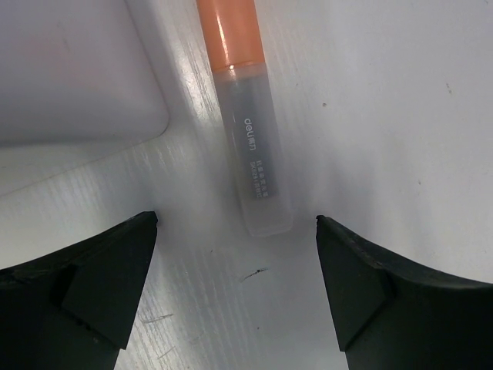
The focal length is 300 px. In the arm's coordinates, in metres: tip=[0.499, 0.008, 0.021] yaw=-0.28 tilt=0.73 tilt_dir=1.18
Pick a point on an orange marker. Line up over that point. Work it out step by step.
Orange marker: pixel (246, 116)
Going straight down, the gripper lands at: (233, 218)
Offset right in the picture ≈ 0.007 m
Offset up in the picture ≈ 0.051 m
Picture right, in the arm's axes = (cos(yaw), sin(yaw)) = (cos(-0.28), sin(-0.28)) = (0.961, -0.276)
Picture up, in the arm's axes = (-sin(yaw), cos(yaw)) = (0.276, 0.961)
Move = offset right · picture right + offset up · picture up = 0.007 · (0.961, -0.276) + 0.051 · (0.276, 0.961) = (0.021, 0.047) m
Goal = tip + move = (0.499, 0.008) + (0.021, 0.047) = (0.520, 0.055) m
Length of the move = √(0.021² + 0.047²) = 0.051 m
Lined up already (within 0.02 m)? 0.051 ≥ 0.02, so no
